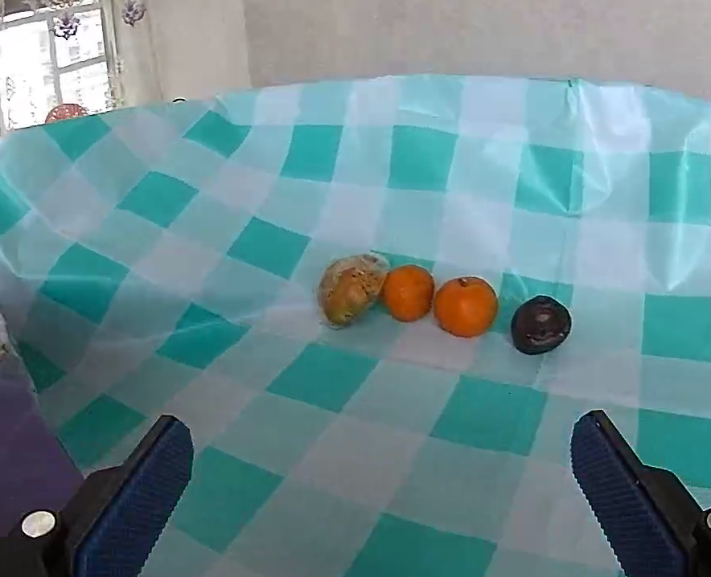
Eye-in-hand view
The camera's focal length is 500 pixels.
> Between pixel (x=493, y=16) and pixel (x=565, y=386), what's closest to the camera? Format: JSON
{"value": "pixel (x=565, y=386)"}
> Tell me how far into the scene pixel (x=36, y=405) sits, measured from the camera. I need it in millimetres. Format: JSON
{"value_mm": 169}
> Quick one: pixel (x=540, y=480) or pixel (x=460, y=156), which is farther out from the camera? Format: JSON
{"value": "pixel (x=460, y=156)"}
> Please tell me the depth of pixel (x=271, y=66) as seen from the camera. I need it in millimetres. Format: JSON
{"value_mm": 857}
> what is distance between pixel (x=565, y=386) and pixel (x=540, y=480)
I need it in millimetres. Format: JSON
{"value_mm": 79}
> How far back from the lens is pixel (x=116, y=87), in millimetres? Format: JSON
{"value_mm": 1144}
> In the actual world, pixel (x=493, y=16) is how far from pixel (x=116, y=87), in millimetres? Format: JSON
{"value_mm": 971}
